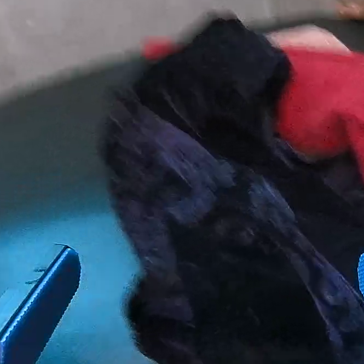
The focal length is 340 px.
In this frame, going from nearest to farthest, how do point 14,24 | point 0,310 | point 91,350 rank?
point 0,310, point 91,350, point 14,24

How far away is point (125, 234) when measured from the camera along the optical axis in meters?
0.278

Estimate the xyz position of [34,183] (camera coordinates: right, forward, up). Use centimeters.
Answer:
(-17.0, 36.3, -0.5)

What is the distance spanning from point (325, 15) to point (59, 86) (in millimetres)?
565

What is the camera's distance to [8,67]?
21.59 inches

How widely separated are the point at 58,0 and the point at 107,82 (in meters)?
0.188

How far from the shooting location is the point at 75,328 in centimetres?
24.2

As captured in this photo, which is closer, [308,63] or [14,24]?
[308,63]

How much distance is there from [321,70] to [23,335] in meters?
0.299

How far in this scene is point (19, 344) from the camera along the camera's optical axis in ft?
0.233

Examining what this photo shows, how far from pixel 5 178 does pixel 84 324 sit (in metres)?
0.226

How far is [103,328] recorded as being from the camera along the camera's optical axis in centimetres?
24.0

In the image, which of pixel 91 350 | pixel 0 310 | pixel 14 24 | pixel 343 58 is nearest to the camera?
pixel 0 310

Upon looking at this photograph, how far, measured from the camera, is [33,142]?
0.419m

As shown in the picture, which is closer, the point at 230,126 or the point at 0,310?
the point at 0,310

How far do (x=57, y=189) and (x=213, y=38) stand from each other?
0.786ft

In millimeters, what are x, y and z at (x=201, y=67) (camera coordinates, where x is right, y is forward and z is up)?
(19, 342, 120)

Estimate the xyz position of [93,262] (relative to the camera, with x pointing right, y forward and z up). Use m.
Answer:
(-0.077, 0.280, -0.070)

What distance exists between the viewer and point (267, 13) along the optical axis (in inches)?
24.94

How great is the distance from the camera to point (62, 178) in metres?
0.361

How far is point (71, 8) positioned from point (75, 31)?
1.72 inches

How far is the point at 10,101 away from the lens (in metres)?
0.521

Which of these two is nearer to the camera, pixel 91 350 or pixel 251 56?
pixel 91 350
